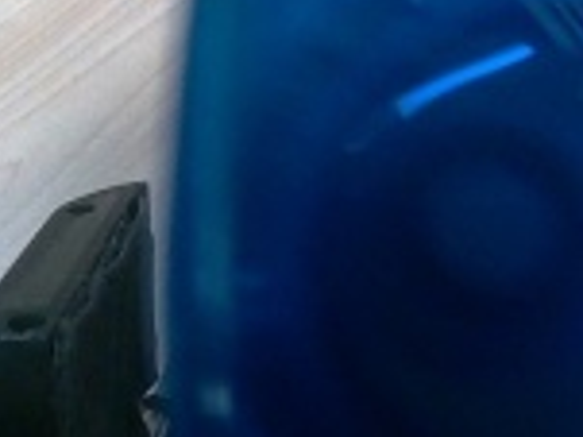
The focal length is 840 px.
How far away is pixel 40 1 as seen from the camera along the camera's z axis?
0.21 metres

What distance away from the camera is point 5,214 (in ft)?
0.66

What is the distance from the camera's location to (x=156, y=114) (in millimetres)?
205

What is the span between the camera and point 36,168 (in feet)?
0.67

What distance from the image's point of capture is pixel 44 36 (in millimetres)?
209

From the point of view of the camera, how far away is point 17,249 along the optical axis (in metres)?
0.20
